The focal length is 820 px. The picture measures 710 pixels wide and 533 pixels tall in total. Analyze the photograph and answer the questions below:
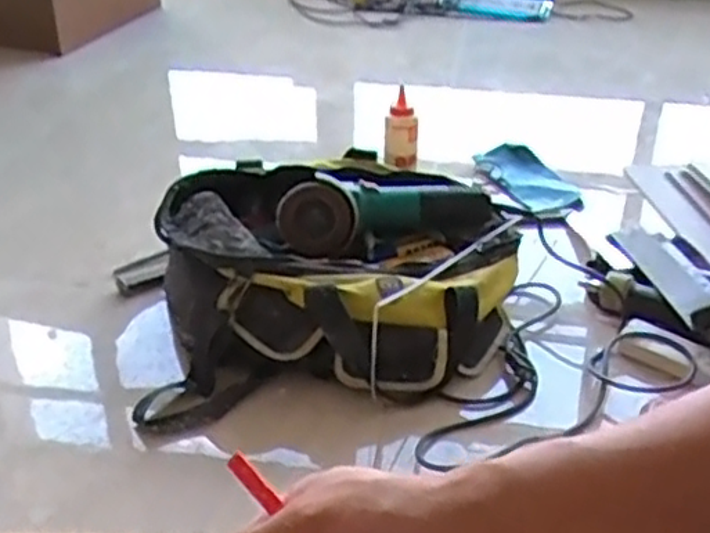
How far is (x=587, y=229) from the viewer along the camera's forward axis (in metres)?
1.253

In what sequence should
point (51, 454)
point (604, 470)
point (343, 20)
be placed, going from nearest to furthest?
point (604, 470)
point (51, 454)
point (343, 20)

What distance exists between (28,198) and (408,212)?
2.386 feet

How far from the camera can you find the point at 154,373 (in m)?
1.052

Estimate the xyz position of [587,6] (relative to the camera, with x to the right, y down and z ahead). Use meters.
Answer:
(0.603, -0.674, 2.105)

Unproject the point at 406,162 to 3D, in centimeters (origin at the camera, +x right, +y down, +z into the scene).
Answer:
(8.0, -16.2, 127.9)

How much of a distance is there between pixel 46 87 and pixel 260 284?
0.933m

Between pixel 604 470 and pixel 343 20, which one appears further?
pixel 343 20

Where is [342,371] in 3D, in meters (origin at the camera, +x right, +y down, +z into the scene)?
(-0.014, 0.120, 0.943)

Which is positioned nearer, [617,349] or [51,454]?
[51,454]

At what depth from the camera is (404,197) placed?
107.9cm

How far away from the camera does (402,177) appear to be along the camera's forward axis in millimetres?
1149

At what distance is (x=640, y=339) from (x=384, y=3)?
1439 millimetres

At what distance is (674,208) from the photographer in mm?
1276

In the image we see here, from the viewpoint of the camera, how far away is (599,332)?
108.6cm

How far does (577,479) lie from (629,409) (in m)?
0.618

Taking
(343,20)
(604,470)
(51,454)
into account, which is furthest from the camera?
(343,20)

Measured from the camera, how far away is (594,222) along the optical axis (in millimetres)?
1263

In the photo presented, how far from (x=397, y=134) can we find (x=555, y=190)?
292 mm

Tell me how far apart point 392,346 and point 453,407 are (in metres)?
0.107

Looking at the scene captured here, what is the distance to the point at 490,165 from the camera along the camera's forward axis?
1394 millimetres

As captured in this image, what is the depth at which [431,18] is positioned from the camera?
2097 millimetres

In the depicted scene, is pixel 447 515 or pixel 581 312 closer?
pixel 447 515
